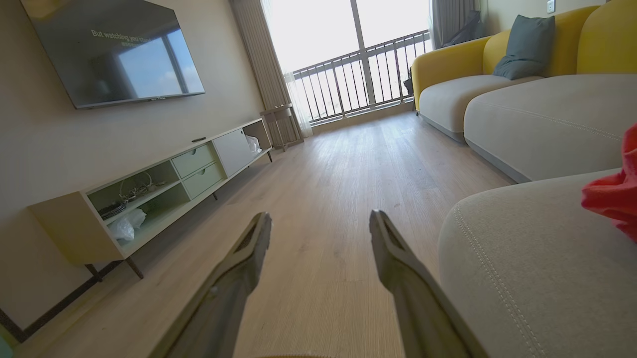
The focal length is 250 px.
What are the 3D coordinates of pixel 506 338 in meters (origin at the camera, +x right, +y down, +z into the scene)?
(0.191, 0.162, 0.239)

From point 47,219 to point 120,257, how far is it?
1.304 ft

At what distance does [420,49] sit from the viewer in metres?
3.060

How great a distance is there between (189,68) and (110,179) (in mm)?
1296

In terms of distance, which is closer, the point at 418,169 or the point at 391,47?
the point at 418,169

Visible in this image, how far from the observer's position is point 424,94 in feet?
7.168

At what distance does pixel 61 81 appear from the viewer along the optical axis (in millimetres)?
1164

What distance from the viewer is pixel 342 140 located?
266.1cm

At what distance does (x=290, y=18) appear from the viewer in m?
3.142

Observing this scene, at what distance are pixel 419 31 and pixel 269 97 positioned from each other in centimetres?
205.7

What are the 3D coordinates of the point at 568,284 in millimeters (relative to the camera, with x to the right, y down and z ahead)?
(249, 106, 232)

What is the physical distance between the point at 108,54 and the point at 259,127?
4.386 feet

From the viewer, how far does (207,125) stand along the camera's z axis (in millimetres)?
2254

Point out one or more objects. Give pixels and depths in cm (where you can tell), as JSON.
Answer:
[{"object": "red fabric", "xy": [611, 199]}, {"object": "wall television", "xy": [115, 50], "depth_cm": 144.1}]

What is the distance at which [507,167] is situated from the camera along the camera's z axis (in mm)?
1031

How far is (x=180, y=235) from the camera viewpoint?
155.9cm

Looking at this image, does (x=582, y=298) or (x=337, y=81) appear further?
(x=337, y=81)
